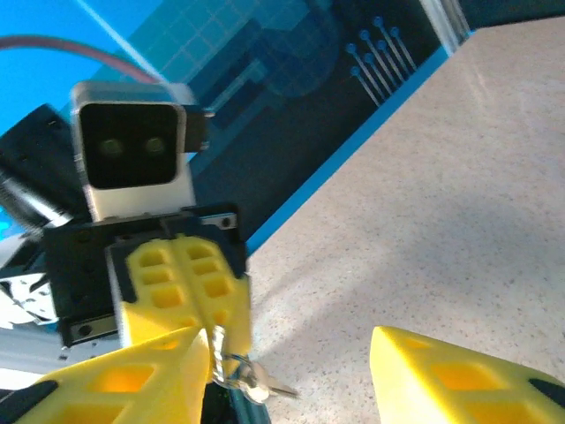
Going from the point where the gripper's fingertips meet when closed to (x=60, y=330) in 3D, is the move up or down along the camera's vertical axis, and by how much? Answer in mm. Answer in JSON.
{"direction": "down", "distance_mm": 21}

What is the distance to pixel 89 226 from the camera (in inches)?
6.23

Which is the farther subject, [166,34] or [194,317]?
[166,34]

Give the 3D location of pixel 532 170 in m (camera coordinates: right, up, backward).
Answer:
(0.285, 0.052, -0.392)

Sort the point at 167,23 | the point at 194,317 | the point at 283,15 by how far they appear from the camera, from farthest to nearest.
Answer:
1. the point at 283,15
2. the point at 167,23
3. the point at 194,317

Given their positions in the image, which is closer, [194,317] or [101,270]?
[194,317]

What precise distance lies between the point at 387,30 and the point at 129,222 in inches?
27.60

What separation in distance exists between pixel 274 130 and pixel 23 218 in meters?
0.528

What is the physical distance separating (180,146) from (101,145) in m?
0.034

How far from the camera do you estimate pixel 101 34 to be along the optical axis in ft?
1.792

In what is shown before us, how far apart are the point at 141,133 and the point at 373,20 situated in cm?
67.0

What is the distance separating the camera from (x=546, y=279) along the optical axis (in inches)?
12.28

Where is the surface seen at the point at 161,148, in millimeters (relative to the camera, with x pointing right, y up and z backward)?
(-57, 31, -160)

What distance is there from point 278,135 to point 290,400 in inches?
18.84

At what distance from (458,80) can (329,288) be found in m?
0.429

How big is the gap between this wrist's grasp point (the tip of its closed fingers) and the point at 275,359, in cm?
40.8

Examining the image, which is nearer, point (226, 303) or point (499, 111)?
point (226, 303)

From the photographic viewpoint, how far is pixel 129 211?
17.7 cm

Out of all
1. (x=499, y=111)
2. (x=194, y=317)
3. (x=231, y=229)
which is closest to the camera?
(x=194, y=317)

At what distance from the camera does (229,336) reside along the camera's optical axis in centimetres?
12.4

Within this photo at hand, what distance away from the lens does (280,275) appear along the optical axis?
58.1 centimetres

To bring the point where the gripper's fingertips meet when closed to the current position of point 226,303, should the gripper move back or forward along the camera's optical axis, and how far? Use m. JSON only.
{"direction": "forward", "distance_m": 0.040}

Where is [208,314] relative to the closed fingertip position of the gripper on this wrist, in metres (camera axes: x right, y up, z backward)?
(-0.029, -0.002, -0.034)

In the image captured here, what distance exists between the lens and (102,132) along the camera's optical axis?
0.473 feet

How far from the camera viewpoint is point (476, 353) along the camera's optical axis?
2.84 inches

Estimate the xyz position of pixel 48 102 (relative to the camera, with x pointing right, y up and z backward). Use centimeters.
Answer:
(-37.7, 18.2, -54.9)

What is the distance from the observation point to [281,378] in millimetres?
441
